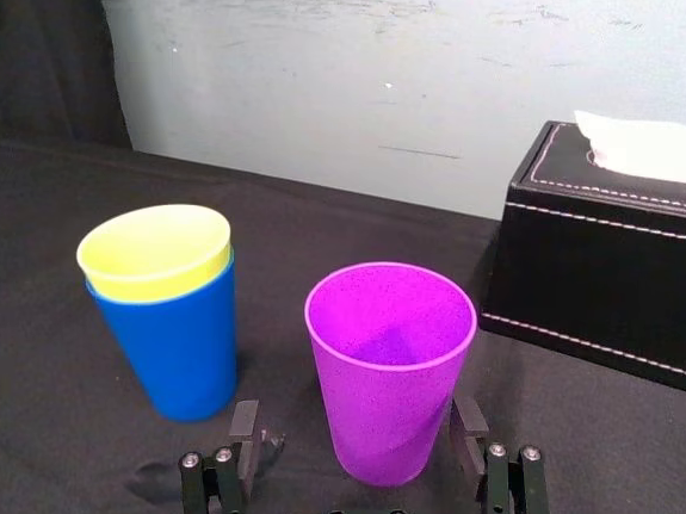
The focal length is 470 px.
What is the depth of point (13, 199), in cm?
46.4
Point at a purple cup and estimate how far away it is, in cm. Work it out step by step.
Location: (390, 324)
Endpoints: (378, 262), (423, 466)
Apparent size = √((423 - 378)² + (466 - 262)²) = 209 px
Real size ≈ 9.0 cm
Distance from the camera = focal length × real size / apparent size = 470 × 9.0 / 209 = 20.2 cm
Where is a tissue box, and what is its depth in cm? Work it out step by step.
Location: (595, 280)
Endpoints: (585, 358), (639, 178)
Apparent size = √((639 - 585)² + (358 - 178)²) = 188 px
Real size ≈ 10.0 cm
Distance from the camera = focal length × real size / apparent size = 470 × 10.0 / 188 = 25.0 cm
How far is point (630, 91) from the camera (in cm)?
52.1
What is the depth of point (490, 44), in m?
0.565
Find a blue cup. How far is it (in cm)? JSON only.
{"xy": [175, 340], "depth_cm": 19.6}
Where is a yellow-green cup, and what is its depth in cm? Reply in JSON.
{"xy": [152, 253], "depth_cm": 22.5}
